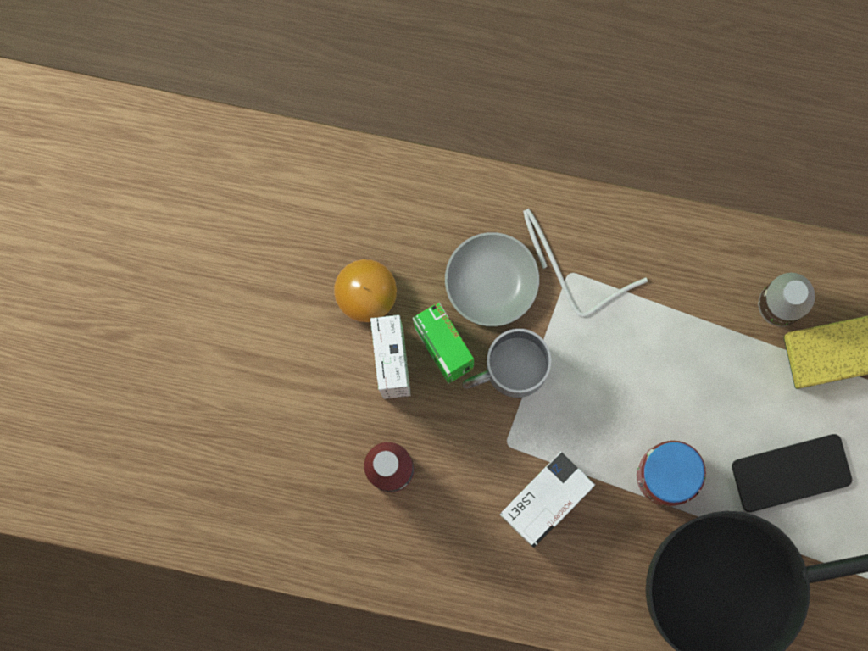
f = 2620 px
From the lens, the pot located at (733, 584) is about 3.4 m away.
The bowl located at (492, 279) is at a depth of 3.4 m.
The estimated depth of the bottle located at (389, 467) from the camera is 3.2 m.
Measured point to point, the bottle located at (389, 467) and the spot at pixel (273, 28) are 1.2 m apart.
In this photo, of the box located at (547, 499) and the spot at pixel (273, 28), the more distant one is the spot at pixel (273, 28).
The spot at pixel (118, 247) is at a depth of 3.4 m.
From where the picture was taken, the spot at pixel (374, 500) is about 3.4 m away.
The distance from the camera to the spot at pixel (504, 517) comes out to 3.3 m.
